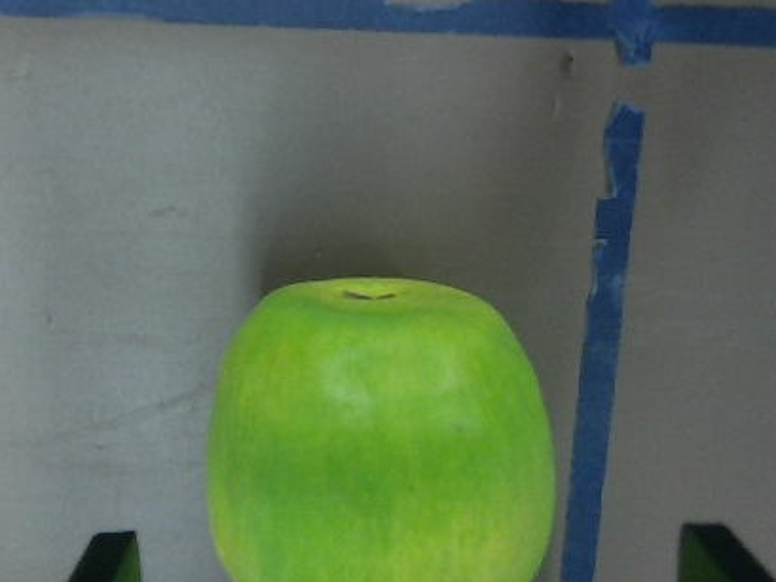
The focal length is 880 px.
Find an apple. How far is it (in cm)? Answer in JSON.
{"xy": [380, 465], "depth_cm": 17.6}
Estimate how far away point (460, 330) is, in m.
0.190
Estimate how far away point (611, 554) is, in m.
0.249
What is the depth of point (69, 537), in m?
0.249
